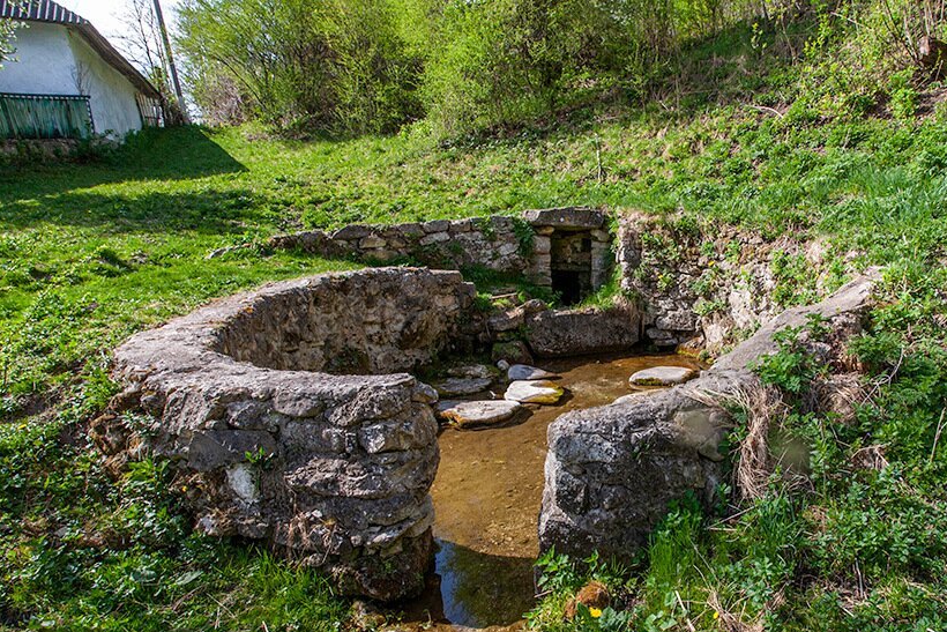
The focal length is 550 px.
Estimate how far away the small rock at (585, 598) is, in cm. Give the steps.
Opposite edges: (567, 618), (604, 584)
Real size ≈ 27.5 cm
Apparent size = √((604 − 567)² + (618 − 584)²) = 50 px
Distance = focal length × real size / apparent size = 550 × 27.5 / 50 = 302.5 cm
